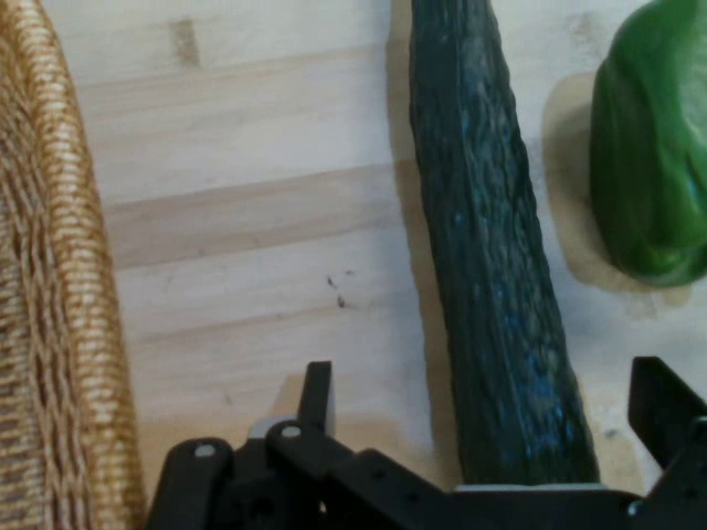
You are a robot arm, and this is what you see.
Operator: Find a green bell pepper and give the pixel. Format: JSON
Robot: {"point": [651, 166]}
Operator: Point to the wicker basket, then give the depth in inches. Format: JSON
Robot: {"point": [43, 276], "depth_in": 8.5}
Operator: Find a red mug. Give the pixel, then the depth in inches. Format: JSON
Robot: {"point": null, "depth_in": null}
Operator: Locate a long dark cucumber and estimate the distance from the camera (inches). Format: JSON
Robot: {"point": [486, 242], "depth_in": 7.9}
